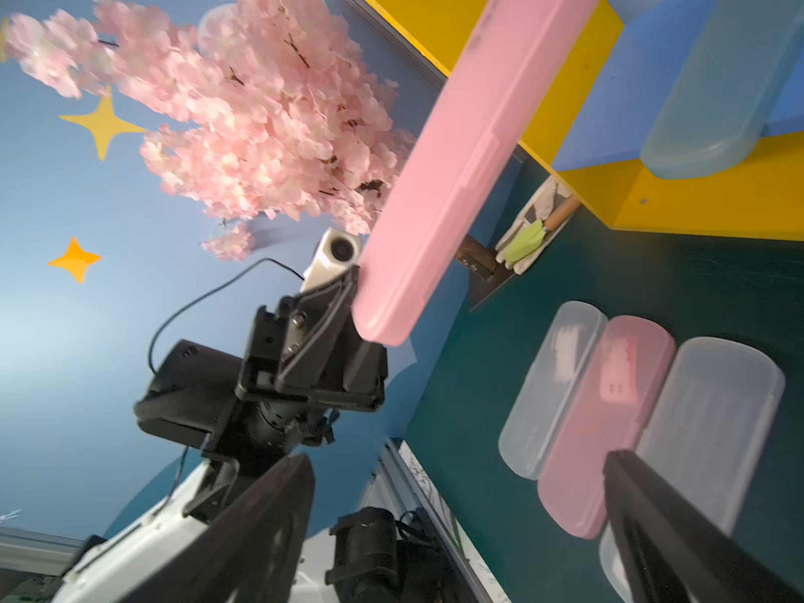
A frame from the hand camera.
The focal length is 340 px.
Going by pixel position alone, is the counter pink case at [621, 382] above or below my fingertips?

The counter pink case at [621, 382] appears above the fingertips in the photo.

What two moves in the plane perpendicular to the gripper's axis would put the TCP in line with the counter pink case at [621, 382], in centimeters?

Move the gripper 17.6 centimeters to the right and 16.0 centimeters down.

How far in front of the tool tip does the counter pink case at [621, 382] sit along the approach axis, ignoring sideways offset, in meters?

That'd be 0.216 meters.

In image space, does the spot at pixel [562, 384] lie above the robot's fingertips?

Yes.

